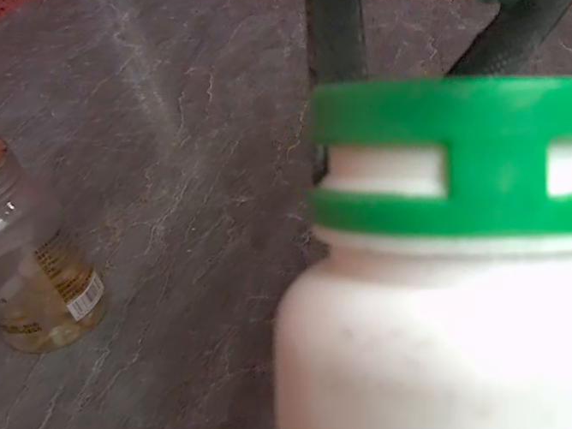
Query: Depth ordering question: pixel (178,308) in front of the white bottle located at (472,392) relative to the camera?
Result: no
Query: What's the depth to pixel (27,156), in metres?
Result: Pixel (27,156) sits about 0.499 m away.
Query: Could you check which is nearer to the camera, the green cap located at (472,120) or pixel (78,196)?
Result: That would be the green cap located at (472,120).
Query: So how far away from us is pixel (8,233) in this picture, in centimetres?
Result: I'd say 31.0 cm.
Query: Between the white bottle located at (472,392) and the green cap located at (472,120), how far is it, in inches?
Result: Estimated: 0.9 in.
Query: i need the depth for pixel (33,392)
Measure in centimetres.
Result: Maybe 33.0 cm.
